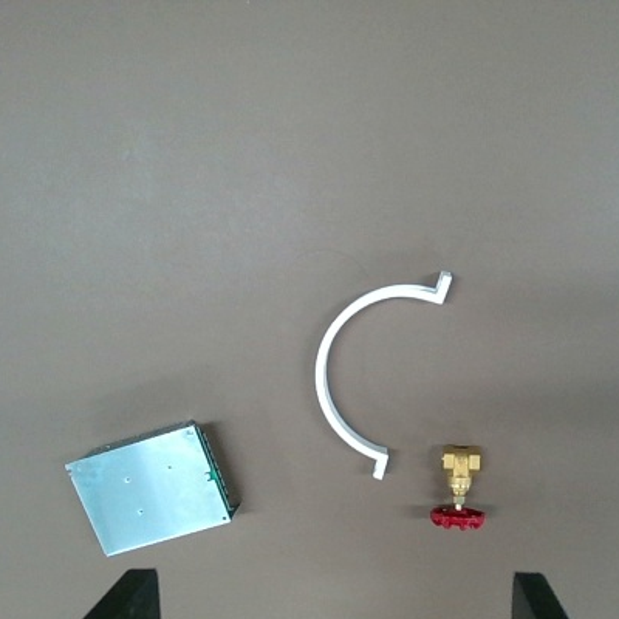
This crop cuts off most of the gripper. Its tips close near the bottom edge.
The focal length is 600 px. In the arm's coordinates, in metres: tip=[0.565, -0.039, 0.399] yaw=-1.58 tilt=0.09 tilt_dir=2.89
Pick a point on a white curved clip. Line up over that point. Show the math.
White curved clip: pixel (435, 294)
Spot straight below the gripper: (371, 369)
Error right in the image ≈ 0.058 m
Error up in the image ≈ 0.070 m
Image right, in the arm's axes = (cos(yaw), sin(yaw)) = (cos(-1.58), sin(-1.58)) = (-0.009, -1.000)
Image up, in the arm's axes = (-sin(yaw), cos(yaw)) = (1.000, -0.009)
Move = error right × image right + error up × image up = 0.058 × (-0.009, -1.000) + 0.070 × (1.000, -0.009) = (0.069, -0.059) m
Goal = tip + move = (0.565, -0.039) + (0.069, -0.059) = (0.634, -0.098) m
Length of the move = √(0.069² + (-0.059)²) = 0.091 m
Lined up to begin with (within 0.02 m)? 0.091 ≥ 0.02, so no
